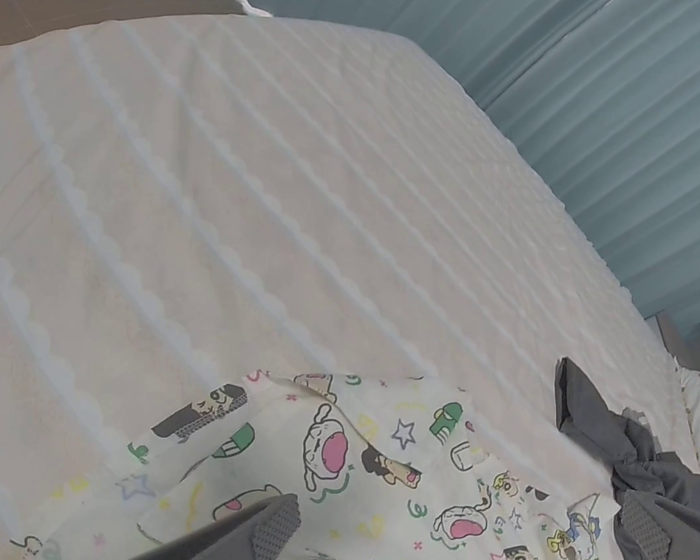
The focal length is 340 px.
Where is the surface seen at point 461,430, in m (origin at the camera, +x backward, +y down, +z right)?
(-0.291, 0.143, 0.101)

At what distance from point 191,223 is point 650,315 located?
6.290ft

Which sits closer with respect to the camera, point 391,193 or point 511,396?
point 511,396

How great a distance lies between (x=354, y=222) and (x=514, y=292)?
28.7cm

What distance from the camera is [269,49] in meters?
0.525

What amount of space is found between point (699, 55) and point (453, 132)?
1.029 metres

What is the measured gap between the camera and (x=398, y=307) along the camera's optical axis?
35.9 cm

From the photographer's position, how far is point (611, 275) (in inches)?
37.92

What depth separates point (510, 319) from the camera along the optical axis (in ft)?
1.503

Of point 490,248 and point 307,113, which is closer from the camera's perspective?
point 307,113

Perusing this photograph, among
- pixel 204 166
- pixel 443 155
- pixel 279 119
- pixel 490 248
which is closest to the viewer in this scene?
pixel 204 166

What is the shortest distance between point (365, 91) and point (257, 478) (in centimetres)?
62.7

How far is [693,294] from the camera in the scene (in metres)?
1.101

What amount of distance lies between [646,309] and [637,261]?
13.25 inches

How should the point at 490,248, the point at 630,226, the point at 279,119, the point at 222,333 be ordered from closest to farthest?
1. the point at 222,333
2. the point at 279,119
3. the point at 490,248
4. the point at 630,226

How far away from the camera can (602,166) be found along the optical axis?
1071 mm

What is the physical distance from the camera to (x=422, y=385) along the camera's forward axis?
298mm

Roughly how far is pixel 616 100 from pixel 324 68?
1.081 metres

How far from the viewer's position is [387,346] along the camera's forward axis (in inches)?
12.66

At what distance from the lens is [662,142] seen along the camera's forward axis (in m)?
0.895

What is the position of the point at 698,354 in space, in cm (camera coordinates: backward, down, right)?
(-106.2, 31.6, 165.6)

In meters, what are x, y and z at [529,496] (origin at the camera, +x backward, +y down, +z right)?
(-0.290, 0.238, 0.184)

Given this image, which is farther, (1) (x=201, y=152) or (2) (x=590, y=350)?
(2) (x=590, y=350)
